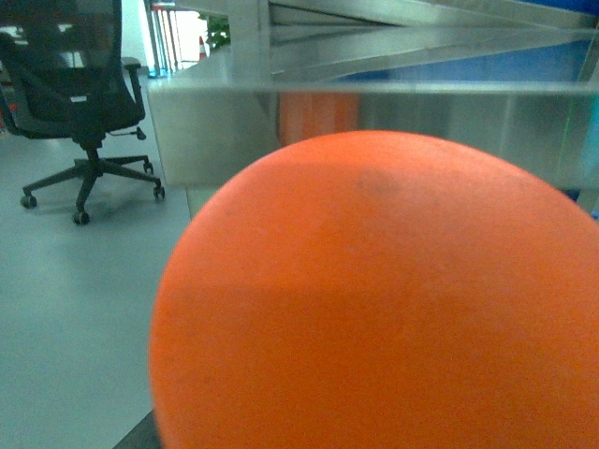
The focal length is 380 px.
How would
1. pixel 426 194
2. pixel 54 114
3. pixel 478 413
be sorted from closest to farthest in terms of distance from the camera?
pixel 478 413, pixel 426 194, pixel 54 114

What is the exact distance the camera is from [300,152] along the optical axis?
0.270ft

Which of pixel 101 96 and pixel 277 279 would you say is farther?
pixel 101 96

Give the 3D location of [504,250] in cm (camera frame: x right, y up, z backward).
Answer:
(3.3, -0.3, -6.3)

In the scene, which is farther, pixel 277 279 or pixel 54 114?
pixel 54 114

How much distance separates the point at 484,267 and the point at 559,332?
0.01 m

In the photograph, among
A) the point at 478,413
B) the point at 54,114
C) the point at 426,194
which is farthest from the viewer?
the point at 54,114

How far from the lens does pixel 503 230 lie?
6.6 centimetres

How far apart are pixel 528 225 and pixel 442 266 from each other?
0.02 meters

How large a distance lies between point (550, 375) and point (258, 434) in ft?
0.13

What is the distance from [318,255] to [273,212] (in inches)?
0.50

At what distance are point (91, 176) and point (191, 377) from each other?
79.82 inches

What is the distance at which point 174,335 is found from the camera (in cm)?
5.8

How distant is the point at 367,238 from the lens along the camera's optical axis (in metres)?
0.06

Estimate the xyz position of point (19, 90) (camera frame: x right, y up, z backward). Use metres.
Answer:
(-1.127, 0.556, -1.471)

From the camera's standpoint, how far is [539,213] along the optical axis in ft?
0.23

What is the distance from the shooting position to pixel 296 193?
0.237 ft

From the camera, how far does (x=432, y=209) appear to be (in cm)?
6.8

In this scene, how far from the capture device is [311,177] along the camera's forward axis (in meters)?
0.07

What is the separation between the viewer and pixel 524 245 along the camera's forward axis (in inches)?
2.51

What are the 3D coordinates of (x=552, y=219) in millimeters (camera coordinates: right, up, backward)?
(44, 2, -68)
